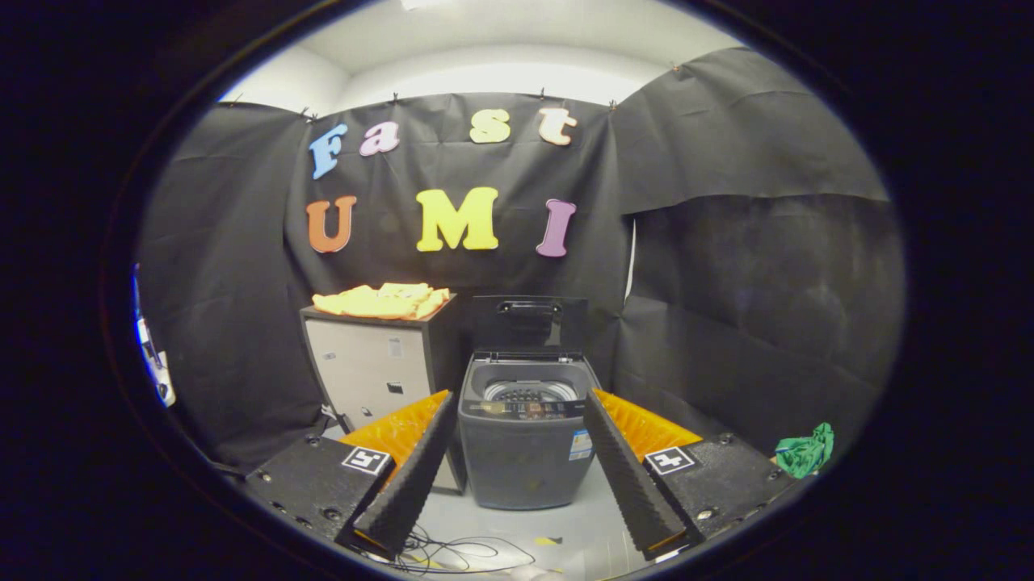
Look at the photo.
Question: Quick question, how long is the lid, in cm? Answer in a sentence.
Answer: In real life, the lid is about 34.1 cm long.

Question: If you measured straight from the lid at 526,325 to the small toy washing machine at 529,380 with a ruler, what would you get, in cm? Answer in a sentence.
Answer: Measured point to point, the lid at 526,325 and the small toy washing machine at 529,380 are 20.3 cm apart.

